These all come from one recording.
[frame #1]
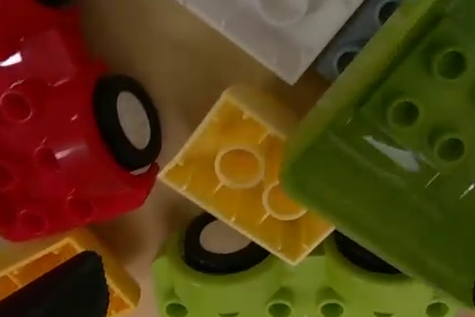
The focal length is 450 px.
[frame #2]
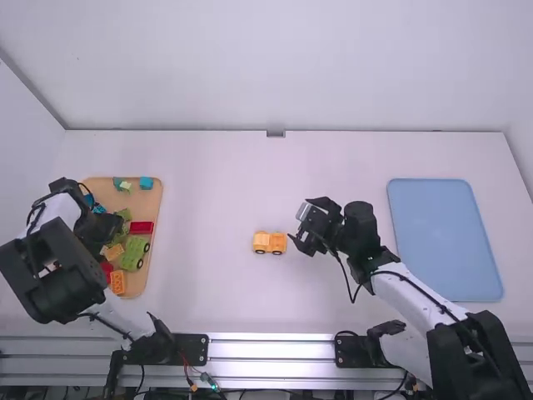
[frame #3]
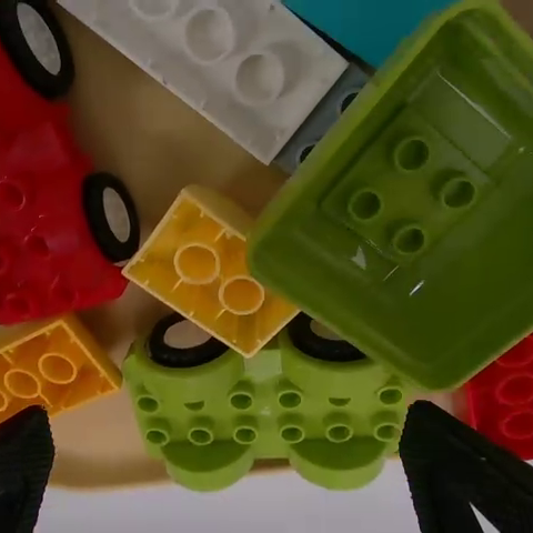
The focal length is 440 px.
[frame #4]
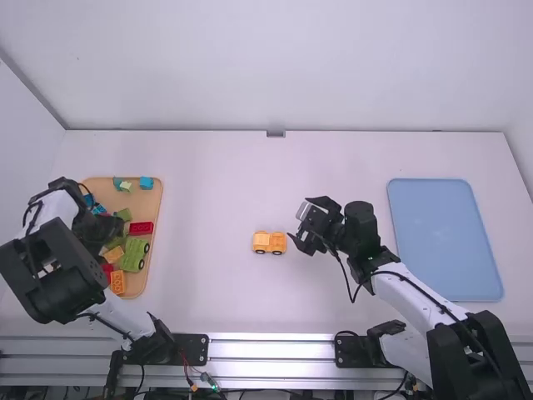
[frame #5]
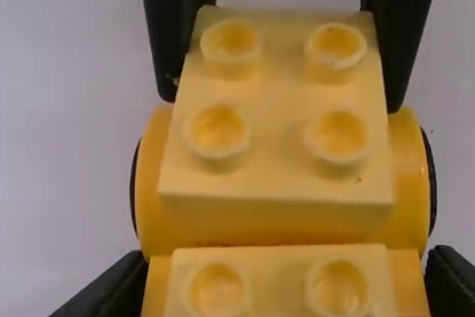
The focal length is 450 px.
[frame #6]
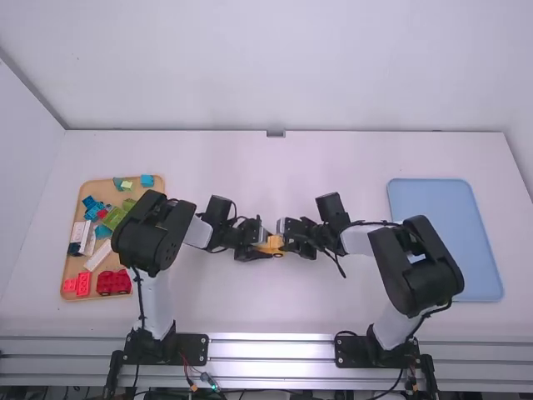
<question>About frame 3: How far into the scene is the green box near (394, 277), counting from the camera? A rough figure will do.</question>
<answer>The green box near (394, 277) sits about 11cm away.</answer>
